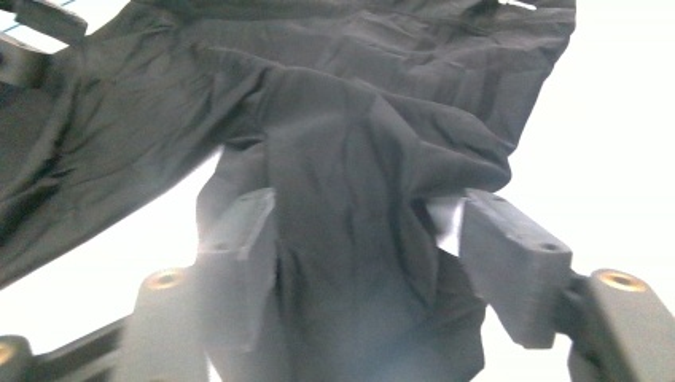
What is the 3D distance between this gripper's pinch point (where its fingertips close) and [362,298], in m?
0.040

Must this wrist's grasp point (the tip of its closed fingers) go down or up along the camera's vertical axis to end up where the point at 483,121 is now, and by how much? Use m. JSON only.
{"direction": "up", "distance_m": 0.047}

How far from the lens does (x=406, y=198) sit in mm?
156

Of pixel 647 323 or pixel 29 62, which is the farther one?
pixel 29 62

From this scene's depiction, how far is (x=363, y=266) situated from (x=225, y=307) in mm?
83

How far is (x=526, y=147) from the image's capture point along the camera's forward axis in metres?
0.196

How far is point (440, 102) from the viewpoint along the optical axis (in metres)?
0.214

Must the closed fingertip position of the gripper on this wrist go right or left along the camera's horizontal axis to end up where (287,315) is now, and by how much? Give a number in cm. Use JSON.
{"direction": "left", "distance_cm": 2.8}

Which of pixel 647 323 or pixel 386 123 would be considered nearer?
pixel 647 323

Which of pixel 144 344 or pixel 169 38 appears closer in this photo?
pixel 144 344

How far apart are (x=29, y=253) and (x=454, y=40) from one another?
295 millimetres

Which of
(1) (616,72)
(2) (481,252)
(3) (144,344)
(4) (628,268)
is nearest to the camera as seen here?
(3) (144,344)

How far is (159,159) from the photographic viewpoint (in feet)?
0.674

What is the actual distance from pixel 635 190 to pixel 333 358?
6.85 inches

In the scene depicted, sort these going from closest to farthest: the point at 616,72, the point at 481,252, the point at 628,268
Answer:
the point at 481,252
the point at 628,268
the point at 616,72

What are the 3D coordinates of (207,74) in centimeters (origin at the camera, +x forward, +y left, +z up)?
(25.1, 9.4, 8.5)

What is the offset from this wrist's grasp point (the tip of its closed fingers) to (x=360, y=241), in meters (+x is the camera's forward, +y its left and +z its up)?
(0.038, -0.001, -0.015)

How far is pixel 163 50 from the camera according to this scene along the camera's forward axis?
0.281 meters

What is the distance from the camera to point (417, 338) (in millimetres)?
120

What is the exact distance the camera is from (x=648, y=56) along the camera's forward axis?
0.785 ft

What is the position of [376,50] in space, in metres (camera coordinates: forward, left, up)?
(0.247, -0.028, 0.100)

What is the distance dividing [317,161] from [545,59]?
0.592ft

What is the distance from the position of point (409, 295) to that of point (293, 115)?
0.386 ft

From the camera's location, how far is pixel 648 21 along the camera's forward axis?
265 millimetres

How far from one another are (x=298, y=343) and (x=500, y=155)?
0.450 feet

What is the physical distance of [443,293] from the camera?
0.436 feet

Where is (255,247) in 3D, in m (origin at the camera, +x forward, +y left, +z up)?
(0.073, 0.017, -0.012)
